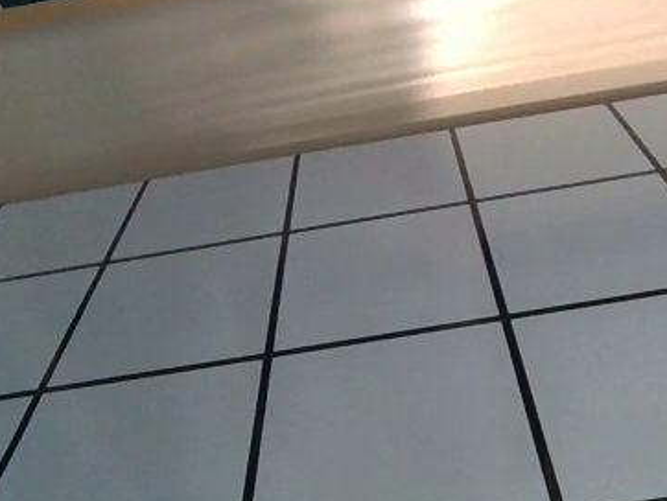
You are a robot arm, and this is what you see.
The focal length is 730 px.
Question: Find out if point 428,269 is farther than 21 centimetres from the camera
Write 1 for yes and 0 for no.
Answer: 1

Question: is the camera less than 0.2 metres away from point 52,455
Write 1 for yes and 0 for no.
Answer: 0

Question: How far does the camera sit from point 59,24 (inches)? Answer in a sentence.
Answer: The depth of point 59,24 is 18.4 inches.

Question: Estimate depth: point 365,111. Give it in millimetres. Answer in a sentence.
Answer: Along the camera's viewing axis, point 365,111 is 490 millimetres out.

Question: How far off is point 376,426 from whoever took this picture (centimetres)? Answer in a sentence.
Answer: The camera sees point 376,426 at a depth of 26.0 centimetres.

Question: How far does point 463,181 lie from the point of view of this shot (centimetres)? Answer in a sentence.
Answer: Point 463,181 has a depth from the camera of 40.1 centimetres.

